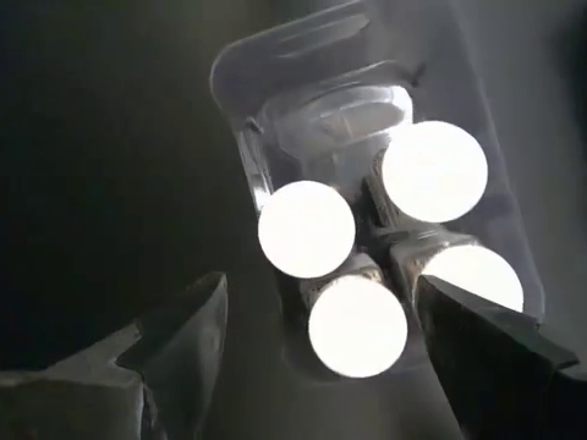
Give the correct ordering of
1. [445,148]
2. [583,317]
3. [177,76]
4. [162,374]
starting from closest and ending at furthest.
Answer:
[162,374], [445,148], [583,317], [177,76]

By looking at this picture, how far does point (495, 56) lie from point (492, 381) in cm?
27.1

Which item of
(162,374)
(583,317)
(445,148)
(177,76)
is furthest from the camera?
(177,76)

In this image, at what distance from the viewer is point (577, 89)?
26.8 centimetres

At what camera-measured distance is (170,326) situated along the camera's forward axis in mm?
73

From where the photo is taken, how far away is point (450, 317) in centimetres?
8.7

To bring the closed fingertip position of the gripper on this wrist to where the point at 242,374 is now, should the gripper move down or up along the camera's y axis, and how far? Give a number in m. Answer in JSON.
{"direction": "down", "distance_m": 0.098}

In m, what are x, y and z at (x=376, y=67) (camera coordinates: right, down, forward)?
(0.060, -0.111, 0.287)

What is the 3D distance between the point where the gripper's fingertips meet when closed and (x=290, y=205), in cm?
7.8

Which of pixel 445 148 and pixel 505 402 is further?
pixel 445 148

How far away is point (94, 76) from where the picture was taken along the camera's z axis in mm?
320

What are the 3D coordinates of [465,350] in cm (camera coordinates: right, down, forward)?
(3.5, 2.7, 8.1)

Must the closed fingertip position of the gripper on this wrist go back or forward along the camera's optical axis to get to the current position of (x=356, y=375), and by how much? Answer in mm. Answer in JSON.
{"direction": "forward", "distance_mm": 69}

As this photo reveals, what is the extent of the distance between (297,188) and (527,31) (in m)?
0.219

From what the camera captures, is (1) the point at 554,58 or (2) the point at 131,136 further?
(2) the point at 131,136

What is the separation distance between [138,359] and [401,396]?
264 mm

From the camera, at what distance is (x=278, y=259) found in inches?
7.21

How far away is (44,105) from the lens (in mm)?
326

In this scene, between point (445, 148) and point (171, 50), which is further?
point (171, 50)

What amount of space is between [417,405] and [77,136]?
335 mm

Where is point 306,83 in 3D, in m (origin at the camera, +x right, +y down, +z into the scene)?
(0.009, -0.099, 0.286)

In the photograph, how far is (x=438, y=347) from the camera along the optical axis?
92 mm

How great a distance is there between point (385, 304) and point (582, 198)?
18.5 centimetres

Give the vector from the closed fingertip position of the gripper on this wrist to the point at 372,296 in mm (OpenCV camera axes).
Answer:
(26, 16, 69)

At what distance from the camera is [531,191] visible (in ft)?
0.890

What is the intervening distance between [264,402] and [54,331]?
0.598 feet

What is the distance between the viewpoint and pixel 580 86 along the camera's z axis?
268 mm
